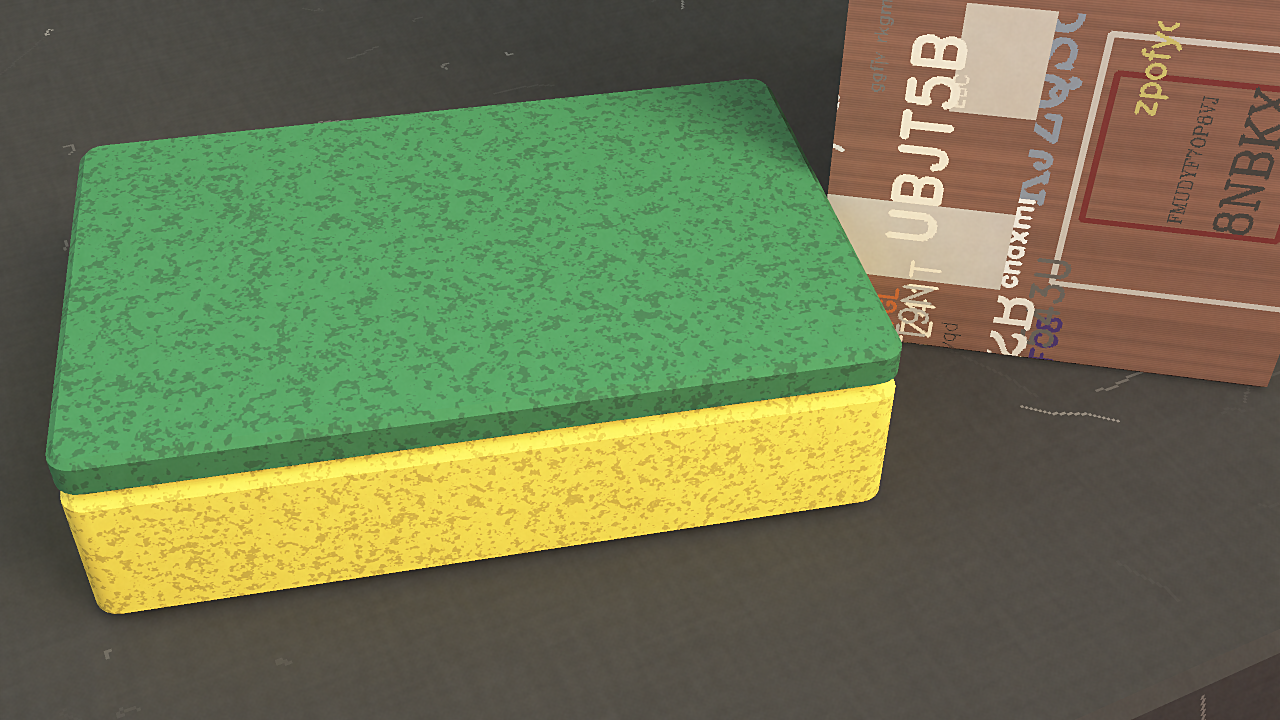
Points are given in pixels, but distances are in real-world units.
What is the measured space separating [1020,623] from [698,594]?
41 millimetres

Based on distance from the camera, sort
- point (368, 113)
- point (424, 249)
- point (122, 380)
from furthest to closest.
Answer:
point (368, 113) > point (424, 249) > point (122, 380)

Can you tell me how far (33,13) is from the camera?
311mm

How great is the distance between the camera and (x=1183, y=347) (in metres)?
0.23

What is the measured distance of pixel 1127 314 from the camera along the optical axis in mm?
224

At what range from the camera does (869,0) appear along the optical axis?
0.651 feet

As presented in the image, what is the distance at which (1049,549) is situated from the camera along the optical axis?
0.670 feet

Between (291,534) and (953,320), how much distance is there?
10.4cm

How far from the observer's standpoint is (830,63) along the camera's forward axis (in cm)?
29.9

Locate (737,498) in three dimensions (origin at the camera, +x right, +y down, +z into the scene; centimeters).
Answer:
(1.3, 1.8, 20.2)

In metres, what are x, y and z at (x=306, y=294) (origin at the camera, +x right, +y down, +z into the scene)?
(-0.043, -0.009, 0.198)

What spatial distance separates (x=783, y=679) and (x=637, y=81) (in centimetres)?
14.2

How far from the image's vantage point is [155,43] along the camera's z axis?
0.30m

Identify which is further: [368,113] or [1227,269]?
[368,113]

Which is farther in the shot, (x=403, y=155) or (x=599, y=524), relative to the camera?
(x=403, y=155)

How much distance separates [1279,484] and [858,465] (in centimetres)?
6.2

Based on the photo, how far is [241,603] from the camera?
0.20 meters
